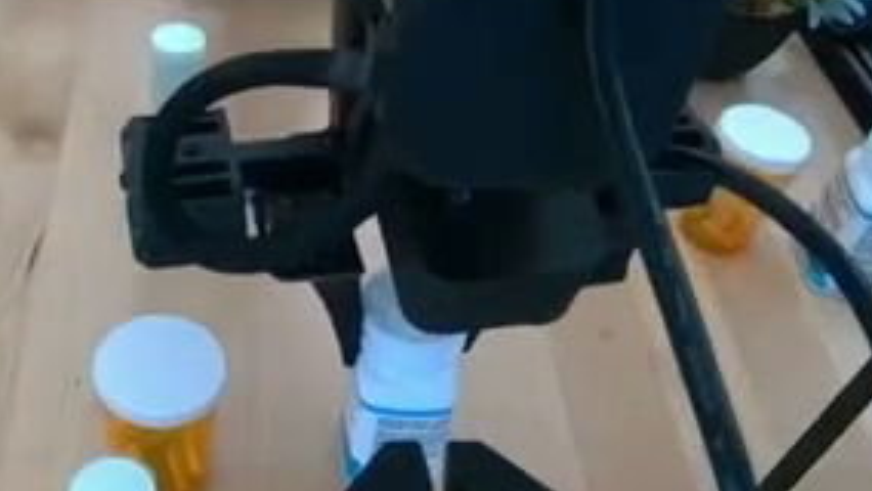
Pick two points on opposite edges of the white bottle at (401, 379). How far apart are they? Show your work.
Actual size ≈ 3.6 cm
Edge pixels: (354, 373), (454, 387)
Size in the image = √((454 − 354)² + (387 − 373)²) = 101 px
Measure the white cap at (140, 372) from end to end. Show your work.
Actual size ≈ 4.5 cm
Edge pixels: (93, 372), (225, 372)
Size in the image = 225 − 93 = 132 px
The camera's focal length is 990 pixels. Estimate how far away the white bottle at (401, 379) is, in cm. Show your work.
Distance from the camera = focal length × actual size ÷ size in the image = 990 × 3.6 ÷ 101 = 35.3 cm
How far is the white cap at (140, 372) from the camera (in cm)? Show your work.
Distance from the camera = focal length × actual size ÷ size in the image = 990 × 4.5 ÷ 132 = 33.8 cm
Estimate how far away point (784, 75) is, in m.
0.655
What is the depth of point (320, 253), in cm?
29.3
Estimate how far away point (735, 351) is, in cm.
47.5
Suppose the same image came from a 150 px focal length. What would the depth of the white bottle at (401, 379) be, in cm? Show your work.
Distance from the camera = focal length × actual size ÷ size in the image = 150 × 3.6 ÷ 101 = 5.3 cm
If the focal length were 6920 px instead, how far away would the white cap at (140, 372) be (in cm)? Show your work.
Distance from the camera = focal length × actual size ÷ size in the image = 6920 × 4.5 ÷ 132 = 235.9 cm
